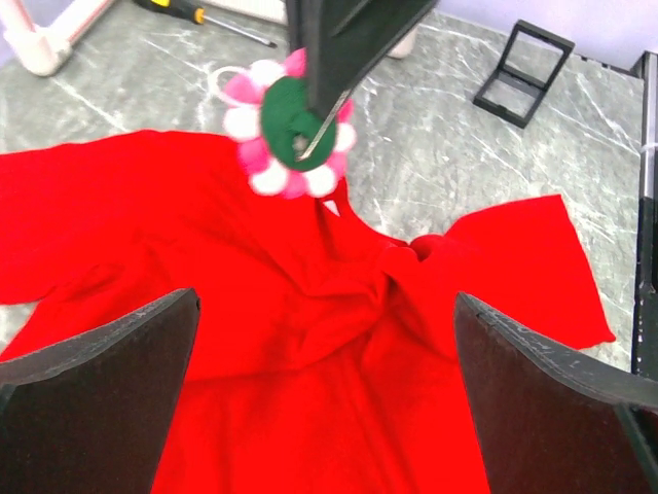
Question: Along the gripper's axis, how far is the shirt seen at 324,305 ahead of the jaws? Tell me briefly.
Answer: Still 117 mm.

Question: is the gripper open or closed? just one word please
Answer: open

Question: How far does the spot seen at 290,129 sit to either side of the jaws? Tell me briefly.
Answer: Should be 18 mm to the left.

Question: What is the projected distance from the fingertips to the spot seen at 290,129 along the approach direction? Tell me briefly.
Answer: Still 85 mm.

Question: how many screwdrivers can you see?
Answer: there's one screwdriver.

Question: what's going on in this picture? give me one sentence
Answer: a gripper is held over a bright red piece of cloth on a gray marbled surface, with a pink, white and green flower-like item hanging near the top and a screwdriver and a black frame-like object behind.

